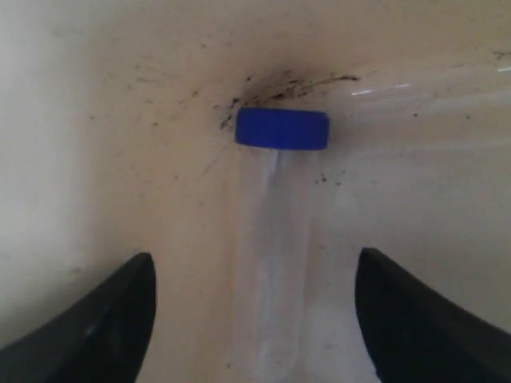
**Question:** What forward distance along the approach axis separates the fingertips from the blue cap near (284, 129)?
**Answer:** Estimated 2 centimetres.

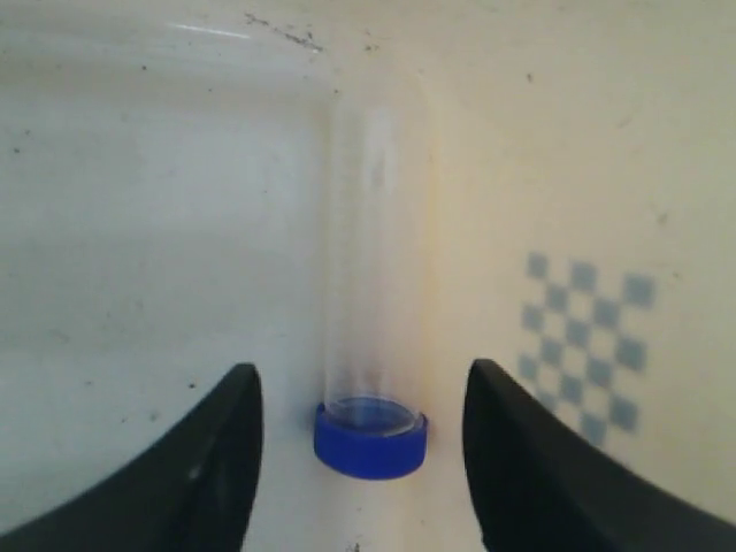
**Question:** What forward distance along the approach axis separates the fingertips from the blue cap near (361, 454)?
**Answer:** Estimated 3 centimetres.

